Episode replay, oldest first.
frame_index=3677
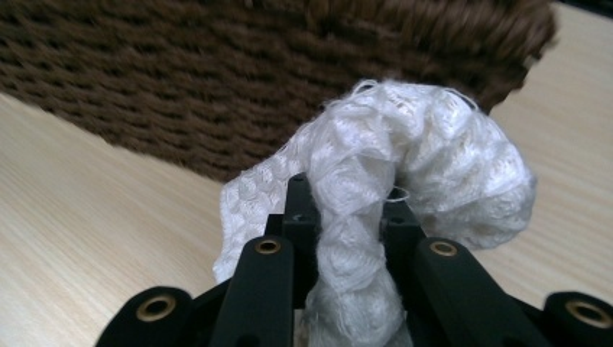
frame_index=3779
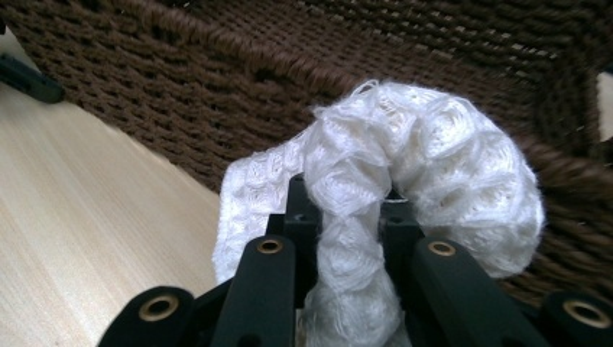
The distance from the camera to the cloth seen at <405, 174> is 8.4 centimeters.
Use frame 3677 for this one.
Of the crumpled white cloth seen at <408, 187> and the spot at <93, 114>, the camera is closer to the crumpled white cloth seen at <408, 187>.
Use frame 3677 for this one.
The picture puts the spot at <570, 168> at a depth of 21.0 centimeters.
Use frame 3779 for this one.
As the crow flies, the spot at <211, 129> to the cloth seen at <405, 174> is 11.0 centimeters.
